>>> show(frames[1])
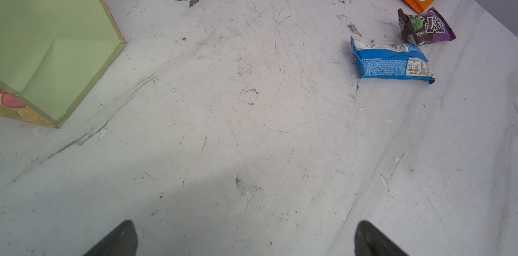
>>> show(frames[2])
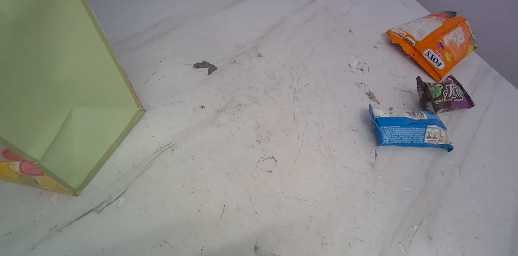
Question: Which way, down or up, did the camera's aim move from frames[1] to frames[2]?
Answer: up

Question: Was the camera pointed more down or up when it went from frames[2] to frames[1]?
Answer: down

